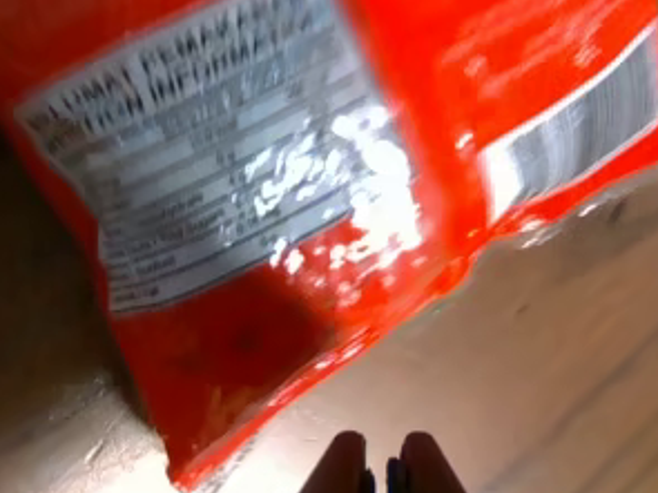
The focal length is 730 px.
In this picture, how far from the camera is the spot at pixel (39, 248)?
Somewhere near 0.106 m.
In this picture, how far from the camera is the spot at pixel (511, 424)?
Somewhere near 0.148 m.
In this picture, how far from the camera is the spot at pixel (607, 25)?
Somewhere near 0.105 m.
